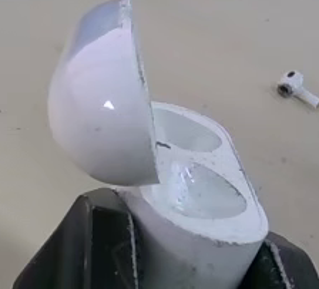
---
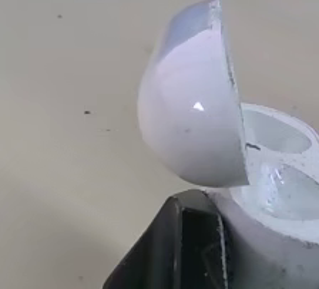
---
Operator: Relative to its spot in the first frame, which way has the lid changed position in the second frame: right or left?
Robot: Right
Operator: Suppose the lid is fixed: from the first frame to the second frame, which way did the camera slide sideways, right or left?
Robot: Left
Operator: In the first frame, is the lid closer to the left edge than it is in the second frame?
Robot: Yes
